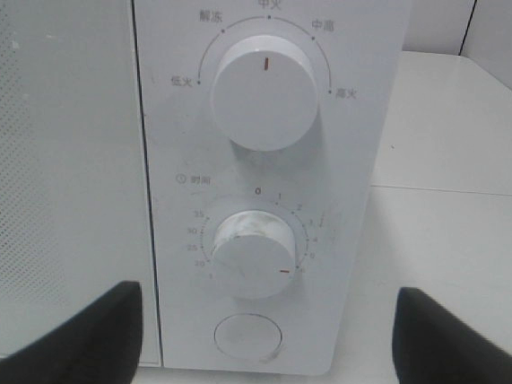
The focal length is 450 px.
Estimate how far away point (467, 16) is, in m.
0.894
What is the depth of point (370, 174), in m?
0.185
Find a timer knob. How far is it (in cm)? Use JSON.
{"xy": [253, 254], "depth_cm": 18.4}
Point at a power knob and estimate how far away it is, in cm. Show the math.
Position in the image: (263, 92)
Edges: (264, 35), (264, 151)
Span in the image = 151 - 35 = 116 px
Actual span ≈ 3.9 cm
Depth = focal length · actual span / span in the image = 450 · 3.9 / 116 = 15.1 cm
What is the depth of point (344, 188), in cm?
18.8
